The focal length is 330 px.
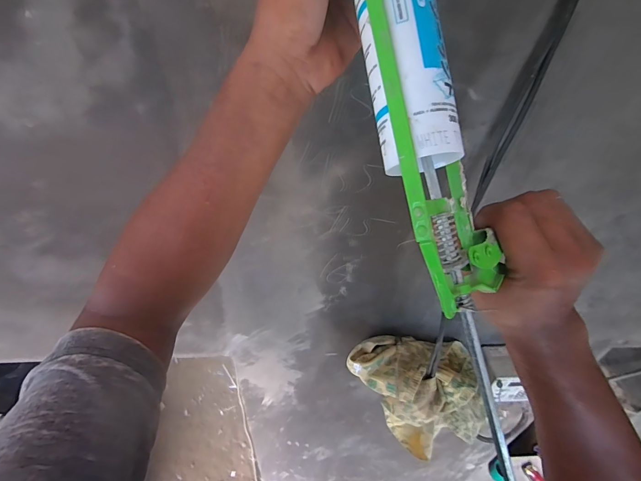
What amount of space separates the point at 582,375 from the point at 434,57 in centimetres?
27.2

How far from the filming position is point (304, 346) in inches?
27.88

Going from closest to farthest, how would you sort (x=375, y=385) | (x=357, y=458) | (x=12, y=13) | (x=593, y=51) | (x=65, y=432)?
(x=65, y=432), (x=12, y=13), (x=593, y=51), (x=375, y=385), (x=357, y=458)

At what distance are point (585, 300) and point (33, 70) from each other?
94.7 centimetres

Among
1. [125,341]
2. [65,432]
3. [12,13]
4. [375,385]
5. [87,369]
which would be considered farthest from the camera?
[375,385]

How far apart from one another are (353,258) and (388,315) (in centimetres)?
16.1

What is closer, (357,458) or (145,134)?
(145,134)

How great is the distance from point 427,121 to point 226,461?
9.120ft

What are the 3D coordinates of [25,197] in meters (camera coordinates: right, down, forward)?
(-0.398, -0.058, 0.443)

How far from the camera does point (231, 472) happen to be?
7.460 feet

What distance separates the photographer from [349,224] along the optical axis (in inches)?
19.87

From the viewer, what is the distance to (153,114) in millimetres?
385

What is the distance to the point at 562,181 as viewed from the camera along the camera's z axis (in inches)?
18.39

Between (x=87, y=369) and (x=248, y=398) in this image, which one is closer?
(x=87, y=369)

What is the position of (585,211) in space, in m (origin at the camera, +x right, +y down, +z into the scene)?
(0.404, -0.044, 0.503)

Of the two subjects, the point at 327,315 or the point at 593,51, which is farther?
the point at 327,315

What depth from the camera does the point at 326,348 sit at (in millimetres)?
705

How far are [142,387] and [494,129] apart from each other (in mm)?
461

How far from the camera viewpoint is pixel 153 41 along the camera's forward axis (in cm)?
34.2

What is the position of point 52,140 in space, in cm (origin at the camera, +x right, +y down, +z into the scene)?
(-32.8, -12.3, 40.3)

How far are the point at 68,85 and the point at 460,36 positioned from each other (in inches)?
16.89

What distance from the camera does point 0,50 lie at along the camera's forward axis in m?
0.337

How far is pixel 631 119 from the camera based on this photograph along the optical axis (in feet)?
1.358
